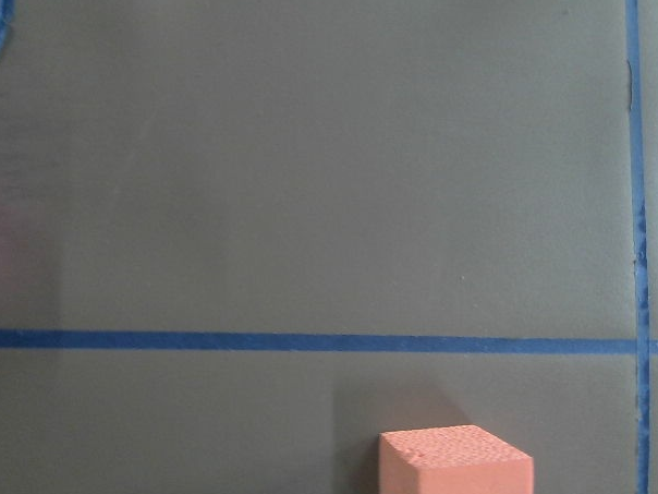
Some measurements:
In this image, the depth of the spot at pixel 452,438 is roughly 11 inches.
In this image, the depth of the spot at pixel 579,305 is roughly 13 inches.
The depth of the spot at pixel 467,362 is 12 inches.
